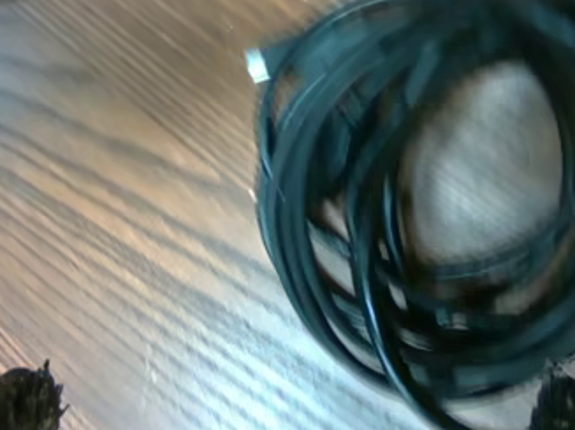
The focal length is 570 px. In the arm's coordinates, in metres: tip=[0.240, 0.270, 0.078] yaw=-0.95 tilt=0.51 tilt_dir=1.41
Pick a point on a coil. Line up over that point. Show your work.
Coil: at (480, 213)
Going straight down, the gripper lands at: (386, 305)
Gap right in the picture: about 0.021 m
Gap up in the picture: about 0.023 m
Picture right, in the arm's axes = (cos(yaw), sin(yaw)) = (cos(-0.95), sin(-0.95)) = (0.582, -0.813)
Picture up, in the arm's axes = (-sin(yaw), cos(yaw)) = (0.813, 0.582)
Move = gap right * picture right + gap up * picture up = 0.021 * (0.582, -0.813) + 0.023 * (0.813, 0.582) = (0.031, -0.004) m
Target = tip + move = (0.240, 0.270) + (0.031, -0.004) = (0.271, 0.266) m
Length of the move = sqrt(0.031^2 + (-0.004)^2) = 0.031 m
Lined up already (within 0.02 m)? 0.031 >= 0.02, so no
